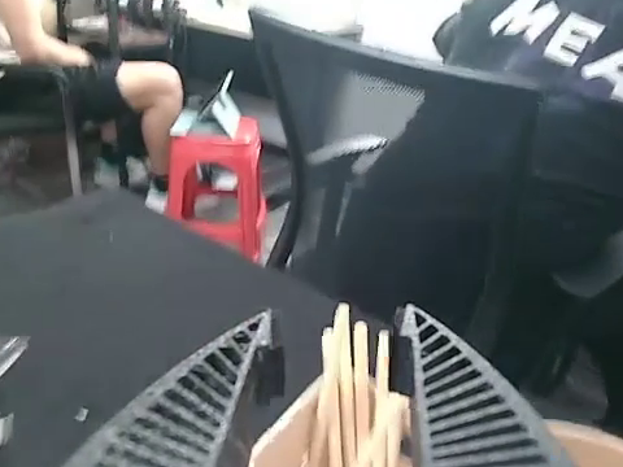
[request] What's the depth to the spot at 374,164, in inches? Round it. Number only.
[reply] 29
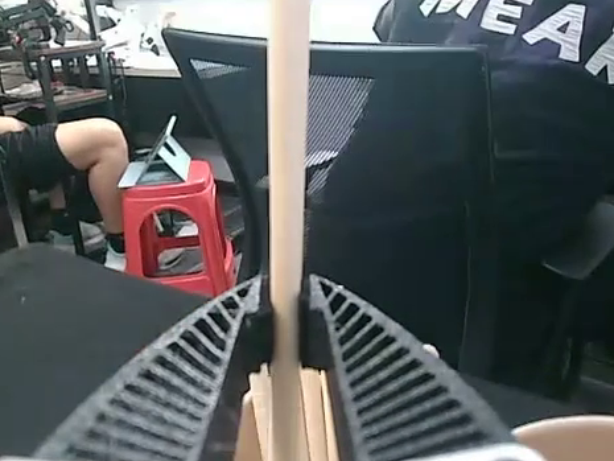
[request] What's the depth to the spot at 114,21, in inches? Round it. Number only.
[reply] 85
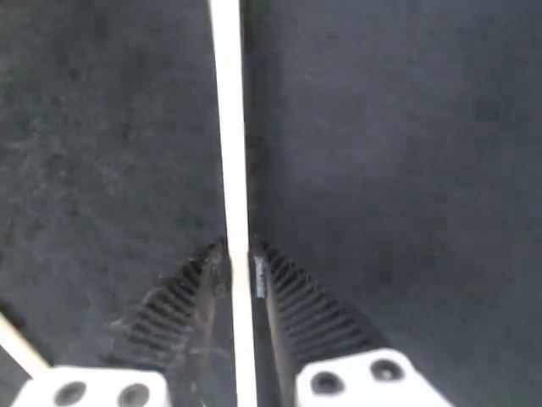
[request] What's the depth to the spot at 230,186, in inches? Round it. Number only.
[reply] 5
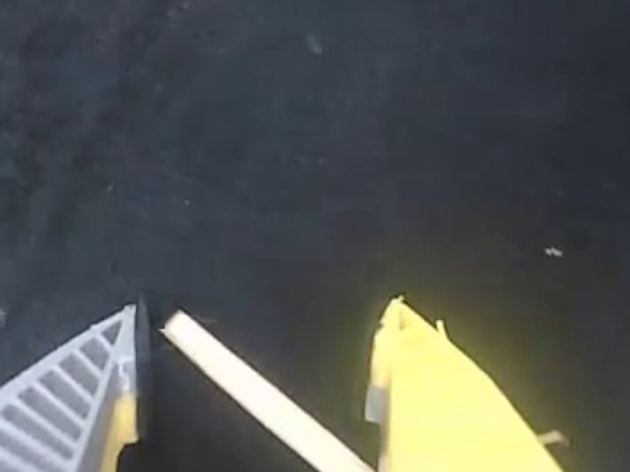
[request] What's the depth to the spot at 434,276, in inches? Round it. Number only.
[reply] 5
